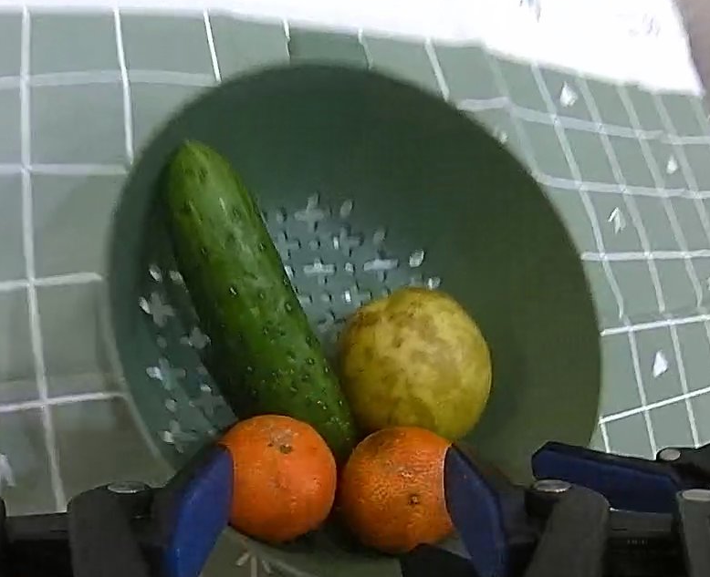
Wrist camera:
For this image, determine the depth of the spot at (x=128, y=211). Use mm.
211 mm.

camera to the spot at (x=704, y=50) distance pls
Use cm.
72.4 cm.

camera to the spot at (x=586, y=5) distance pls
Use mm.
516 mm.

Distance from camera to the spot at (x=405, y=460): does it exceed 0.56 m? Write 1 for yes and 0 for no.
0

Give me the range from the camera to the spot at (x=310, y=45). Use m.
0.361 m.

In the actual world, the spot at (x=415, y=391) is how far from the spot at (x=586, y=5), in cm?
42.0 cm.

